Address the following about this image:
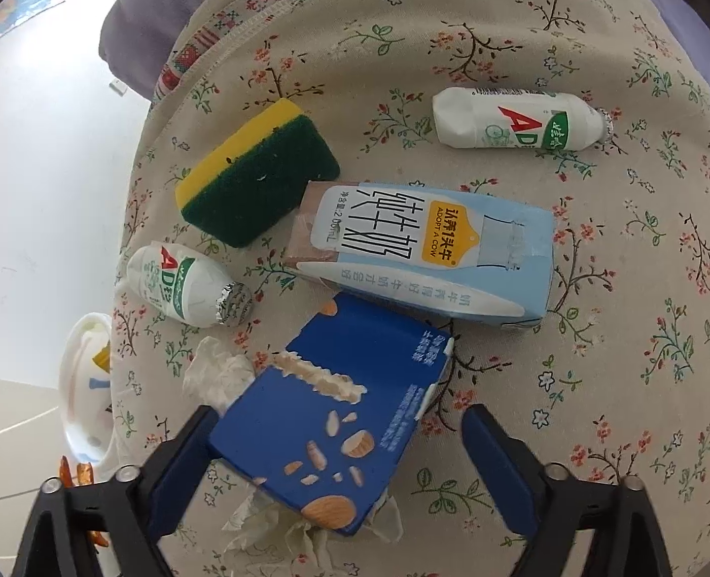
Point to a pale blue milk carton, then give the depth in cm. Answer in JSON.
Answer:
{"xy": [437, 253], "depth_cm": 12.7}

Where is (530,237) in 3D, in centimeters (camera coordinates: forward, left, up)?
(11.3, -7.2, 2.2)

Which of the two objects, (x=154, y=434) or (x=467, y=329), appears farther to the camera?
(x=154, y=434)

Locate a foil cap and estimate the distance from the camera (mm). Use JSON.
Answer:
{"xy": [234, 304], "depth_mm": 164}

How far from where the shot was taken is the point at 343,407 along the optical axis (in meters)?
0.100

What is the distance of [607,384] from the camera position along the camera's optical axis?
0.114 m

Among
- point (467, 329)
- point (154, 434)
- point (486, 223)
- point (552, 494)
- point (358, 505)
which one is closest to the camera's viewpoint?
point (552, 494)

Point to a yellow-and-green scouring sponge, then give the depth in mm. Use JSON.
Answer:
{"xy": [254, 167], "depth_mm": 150}

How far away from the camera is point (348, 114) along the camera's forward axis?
0.187m

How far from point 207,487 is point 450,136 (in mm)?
263

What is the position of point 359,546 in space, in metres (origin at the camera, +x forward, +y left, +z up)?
(0.123, -0.004, -0.134)

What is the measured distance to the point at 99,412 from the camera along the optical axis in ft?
1.010

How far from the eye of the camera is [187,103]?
0.616ft

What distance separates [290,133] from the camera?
14.4 cm

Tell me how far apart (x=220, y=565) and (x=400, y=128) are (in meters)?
0.323

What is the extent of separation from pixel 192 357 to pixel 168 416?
0.163ft

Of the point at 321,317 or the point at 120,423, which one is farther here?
the point at 120,423

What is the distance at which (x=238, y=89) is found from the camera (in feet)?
0.552

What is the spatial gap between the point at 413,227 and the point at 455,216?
0.019 m

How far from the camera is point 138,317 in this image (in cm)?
21.6
